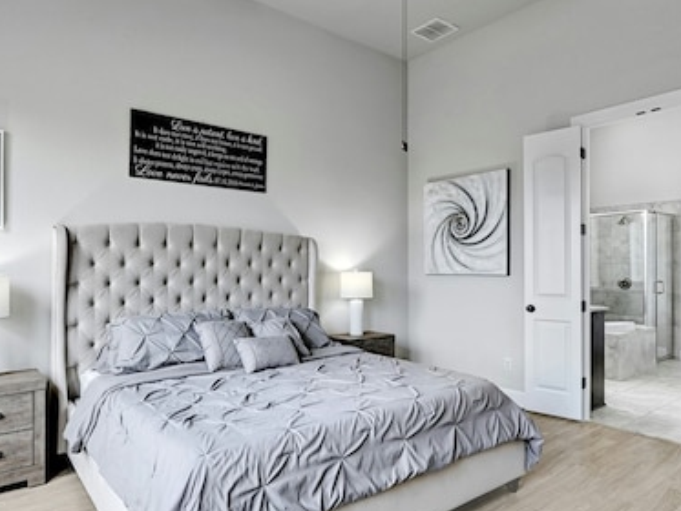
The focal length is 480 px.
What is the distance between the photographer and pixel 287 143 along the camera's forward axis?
436 centimetres

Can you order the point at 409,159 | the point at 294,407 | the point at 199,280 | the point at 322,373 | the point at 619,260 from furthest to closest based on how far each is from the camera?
the point at 619,260
the point at 409,159
the point at 199,280
the point at 322,373
the point at 294,407

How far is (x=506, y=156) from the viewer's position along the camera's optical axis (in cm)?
459

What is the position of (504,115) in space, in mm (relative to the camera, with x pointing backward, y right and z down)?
(-4622, 1498, -1285)

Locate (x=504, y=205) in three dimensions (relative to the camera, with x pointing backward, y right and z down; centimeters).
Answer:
(-451, 147, -45)

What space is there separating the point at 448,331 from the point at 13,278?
12.5 feet

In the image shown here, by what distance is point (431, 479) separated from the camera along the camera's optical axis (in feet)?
7.28

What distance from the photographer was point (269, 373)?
2.82 metres

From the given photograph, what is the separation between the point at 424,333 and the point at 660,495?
8.72 ft

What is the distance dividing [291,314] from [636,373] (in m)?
4.32

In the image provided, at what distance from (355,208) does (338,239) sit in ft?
1.26

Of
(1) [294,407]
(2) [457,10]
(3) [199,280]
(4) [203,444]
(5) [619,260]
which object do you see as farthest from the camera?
(5) [619,260]

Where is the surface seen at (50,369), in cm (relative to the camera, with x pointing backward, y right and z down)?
(-300, -188, 74)

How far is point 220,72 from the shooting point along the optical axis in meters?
3.92

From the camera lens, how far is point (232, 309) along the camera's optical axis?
371cm

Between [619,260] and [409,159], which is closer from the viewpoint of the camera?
[409,159]

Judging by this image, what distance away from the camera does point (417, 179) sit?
532 centimetres

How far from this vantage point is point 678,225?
6697 mm

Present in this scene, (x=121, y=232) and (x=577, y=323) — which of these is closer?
(x=121, y=232)

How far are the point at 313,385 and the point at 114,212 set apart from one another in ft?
6.39

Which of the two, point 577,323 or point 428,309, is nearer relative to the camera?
point 577,323

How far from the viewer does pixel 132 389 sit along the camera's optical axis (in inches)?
94.0

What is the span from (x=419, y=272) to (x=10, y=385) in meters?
3.83
